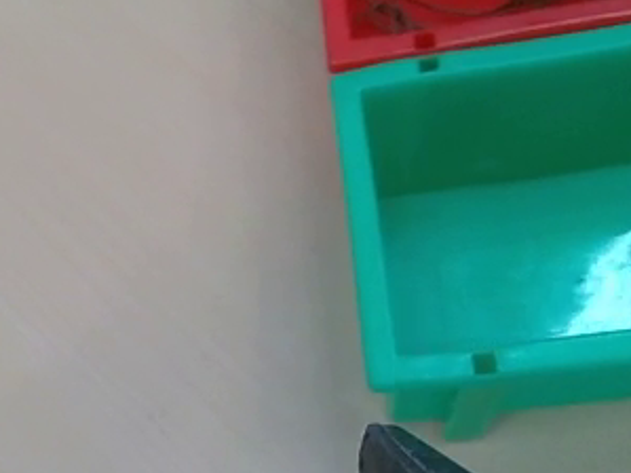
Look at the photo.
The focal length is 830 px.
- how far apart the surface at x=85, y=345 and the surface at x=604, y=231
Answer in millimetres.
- about 222 millimetres
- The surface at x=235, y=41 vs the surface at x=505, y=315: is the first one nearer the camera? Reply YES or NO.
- NO
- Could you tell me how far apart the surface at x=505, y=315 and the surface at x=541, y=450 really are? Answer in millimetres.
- about 56 millimetres
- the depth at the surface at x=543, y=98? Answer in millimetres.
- about 323 millimetres
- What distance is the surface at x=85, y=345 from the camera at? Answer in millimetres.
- about 350 millimetres
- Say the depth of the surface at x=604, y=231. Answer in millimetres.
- about 357 millimetres
